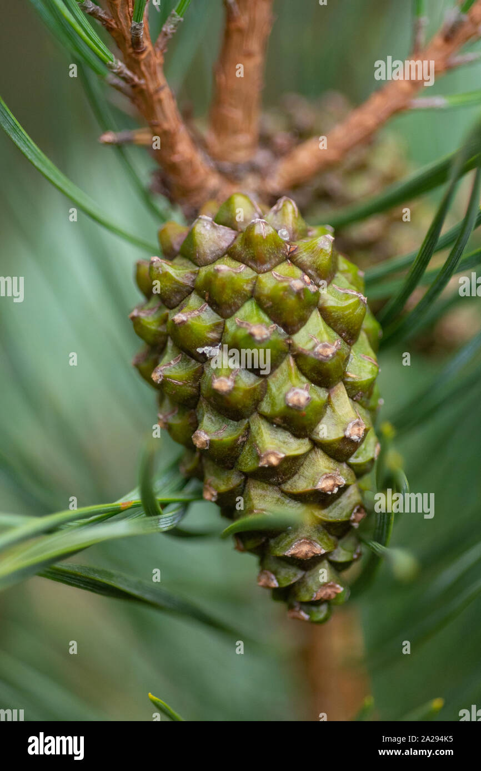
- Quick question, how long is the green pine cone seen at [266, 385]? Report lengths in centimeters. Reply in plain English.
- My estimate is 4.8 centimetres.
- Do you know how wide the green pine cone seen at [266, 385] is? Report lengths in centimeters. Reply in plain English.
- Something like 2.5 centimetres.
